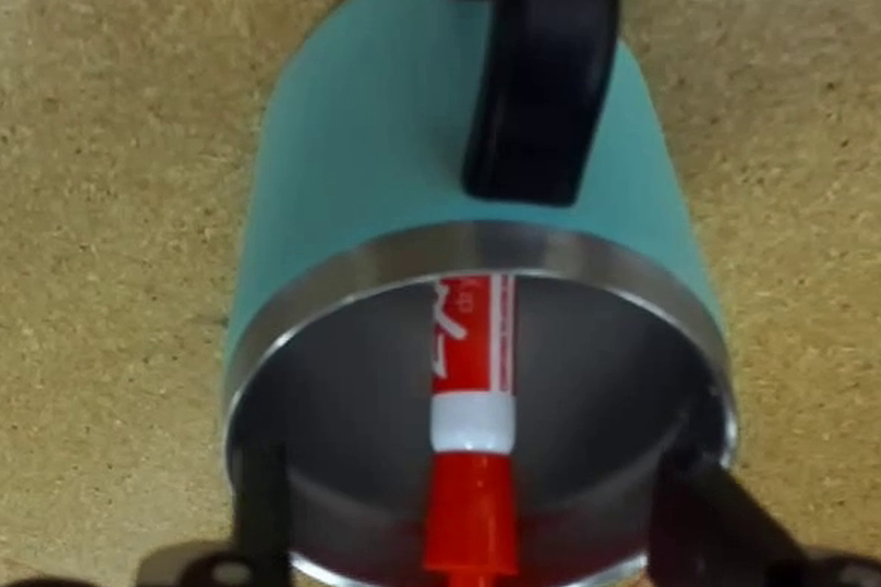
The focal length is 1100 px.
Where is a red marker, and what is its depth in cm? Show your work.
Location: (469, 497)
Edge pixels: (431, 436), (513, 440)
Apparent span = √((513 − 431)² + (440 − 436)²) = 82 px
Physical span ≈ 1.6 cm
Depth = focal length × physical span / apparent span = 1100 × 1.6 / 82 = 21.5 cm
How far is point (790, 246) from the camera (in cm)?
28.6
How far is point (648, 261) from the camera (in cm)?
16.7
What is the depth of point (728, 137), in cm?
26.5
